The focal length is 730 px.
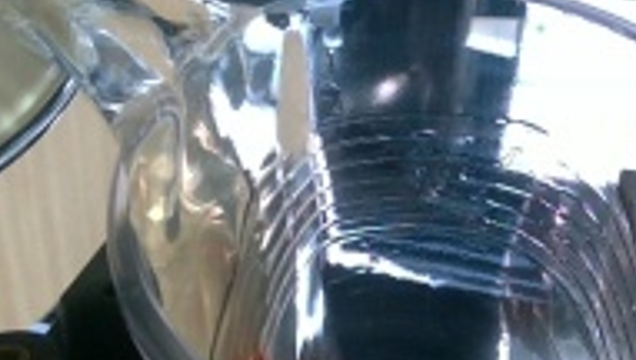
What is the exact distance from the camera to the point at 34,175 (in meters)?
0.362

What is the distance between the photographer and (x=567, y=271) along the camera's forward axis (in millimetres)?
129

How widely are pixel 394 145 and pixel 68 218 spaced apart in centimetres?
30.7

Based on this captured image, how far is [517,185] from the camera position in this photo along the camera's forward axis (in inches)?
5.19

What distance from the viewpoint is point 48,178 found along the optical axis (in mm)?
373

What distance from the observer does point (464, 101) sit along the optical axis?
0.126 meters

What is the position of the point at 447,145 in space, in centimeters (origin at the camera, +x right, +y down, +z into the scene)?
(2.4, -0.6, 13.2)

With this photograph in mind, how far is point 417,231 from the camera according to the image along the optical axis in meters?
0.146

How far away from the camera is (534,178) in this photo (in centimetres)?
12.9

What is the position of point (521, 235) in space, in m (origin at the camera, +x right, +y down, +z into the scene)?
(0.039, 0.011, 0.137)

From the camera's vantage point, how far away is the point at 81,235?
414 millimetres

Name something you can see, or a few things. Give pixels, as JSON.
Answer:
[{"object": "clear plastic cup", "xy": [474, 295]}]
